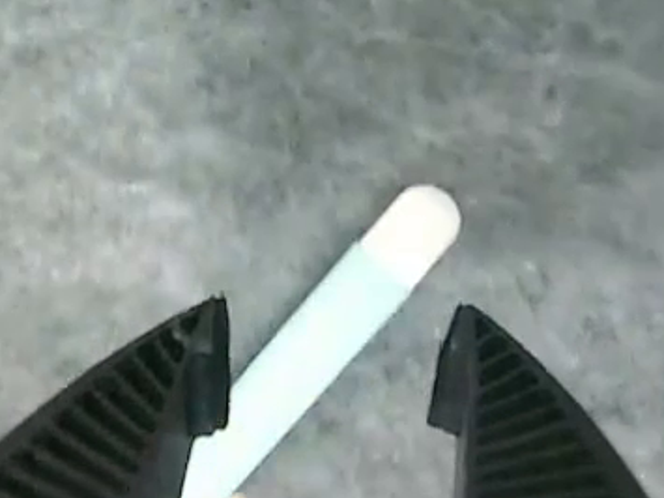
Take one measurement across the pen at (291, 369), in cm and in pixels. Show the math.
Actual span ≈ 1.3 cm
Opposite edges: (264, 348), (323, 394)
Apparent span = √((323 - 264)² + (394 - 348)²) = 75 px
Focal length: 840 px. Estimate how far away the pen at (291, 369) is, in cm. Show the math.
Depth = focal length · actual span / apparent span = 840 · 1.3 / 75 = 14.6 cm
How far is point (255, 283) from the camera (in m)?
0.15
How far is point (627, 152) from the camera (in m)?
0.14
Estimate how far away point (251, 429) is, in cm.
14.6
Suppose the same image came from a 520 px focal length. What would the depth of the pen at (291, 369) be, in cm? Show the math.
Depth = focal length · actual span / apparent span = 520 · 1.3 / 75 = 9.0 cm
